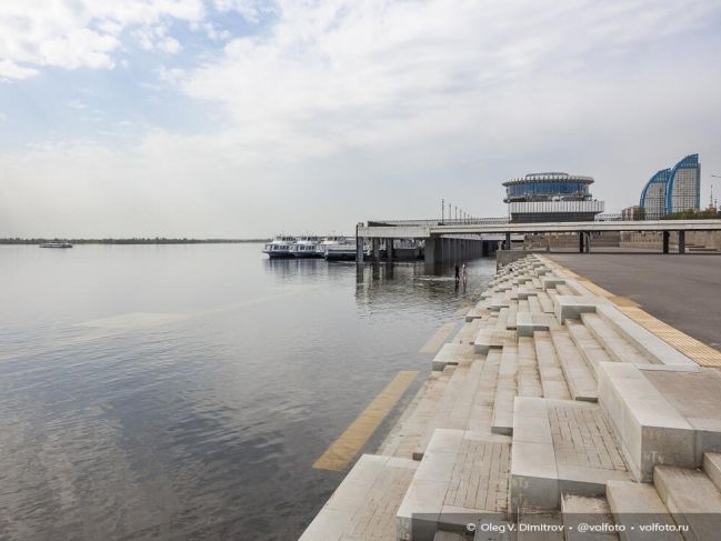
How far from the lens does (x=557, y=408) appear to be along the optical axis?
654cm

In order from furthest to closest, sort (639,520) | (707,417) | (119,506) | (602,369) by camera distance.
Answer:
(119,506), (602,369), (707,417), (639,520)

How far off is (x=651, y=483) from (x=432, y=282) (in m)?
46.3

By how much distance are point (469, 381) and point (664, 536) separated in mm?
7614

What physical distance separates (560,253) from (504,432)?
58.0 m

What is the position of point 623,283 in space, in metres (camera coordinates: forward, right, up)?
(19.10, 9.95, -0.51)

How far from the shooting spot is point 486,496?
5135 millimetres

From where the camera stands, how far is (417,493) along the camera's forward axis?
522 cm

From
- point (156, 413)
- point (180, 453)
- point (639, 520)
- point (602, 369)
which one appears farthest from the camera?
point (156, 413)

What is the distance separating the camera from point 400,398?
13.5m

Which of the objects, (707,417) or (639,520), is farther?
(707,417)

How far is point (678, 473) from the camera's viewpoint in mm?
4297

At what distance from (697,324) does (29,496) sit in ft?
42.3

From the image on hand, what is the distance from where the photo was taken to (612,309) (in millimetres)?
11227

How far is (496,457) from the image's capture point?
19.7 feet

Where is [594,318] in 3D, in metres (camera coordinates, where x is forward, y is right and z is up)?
(10.90, 5.05, -1.03)

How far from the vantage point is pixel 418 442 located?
8.73m

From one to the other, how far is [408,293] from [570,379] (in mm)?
32763

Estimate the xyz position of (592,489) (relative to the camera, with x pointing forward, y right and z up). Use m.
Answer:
(4.57, 2.10, -1.98)

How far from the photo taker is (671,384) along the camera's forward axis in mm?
5695

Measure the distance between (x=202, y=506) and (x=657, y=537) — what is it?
22.4ft

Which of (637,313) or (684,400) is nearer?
(684,400)

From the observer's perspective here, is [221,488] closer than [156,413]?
Yes
